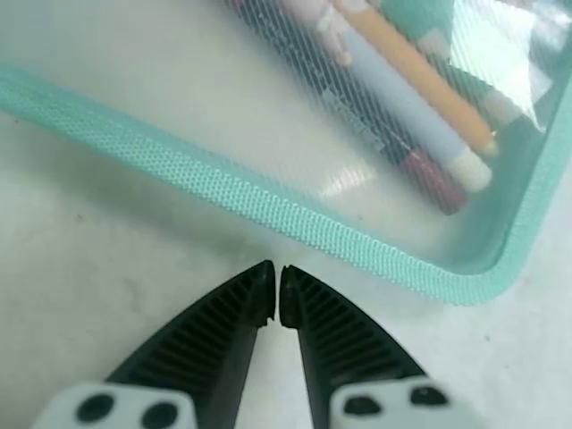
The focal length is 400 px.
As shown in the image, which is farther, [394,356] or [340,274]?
[340,274]

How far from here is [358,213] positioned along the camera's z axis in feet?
0.528

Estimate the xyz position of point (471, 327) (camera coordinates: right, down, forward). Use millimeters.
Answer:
(78, 49, 168)

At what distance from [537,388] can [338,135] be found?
136 millimetres

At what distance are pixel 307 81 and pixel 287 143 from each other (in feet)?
0.085

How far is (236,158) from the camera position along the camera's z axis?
152 millimetres

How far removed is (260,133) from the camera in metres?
0.157

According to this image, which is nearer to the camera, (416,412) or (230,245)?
(416,412)

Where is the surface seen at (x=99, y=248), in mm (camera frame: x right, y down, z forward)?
(-68, 15, 152)

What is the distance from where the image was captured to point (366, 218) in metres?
0.161

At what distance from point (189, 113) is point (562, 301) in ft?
0.570

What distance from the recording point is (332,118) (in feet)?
0.528

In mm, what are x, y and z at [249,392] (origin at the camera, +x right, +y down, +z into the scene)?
(-12, 69, 152)

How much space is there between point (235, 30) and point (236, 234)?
79mm

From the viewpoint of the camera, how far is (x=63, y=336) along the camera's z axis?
0.487 feet

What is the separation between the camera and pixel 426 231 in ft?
0.537

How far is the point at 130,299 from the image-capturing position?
0.151 meters

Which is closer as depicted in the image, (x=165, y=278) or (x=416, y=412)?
(x=416, y=412)

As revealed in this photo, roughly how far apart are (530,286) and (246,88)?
0.143 m

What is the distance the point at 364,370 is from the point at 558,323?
0.134m

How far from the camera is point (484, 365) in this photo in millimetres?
168
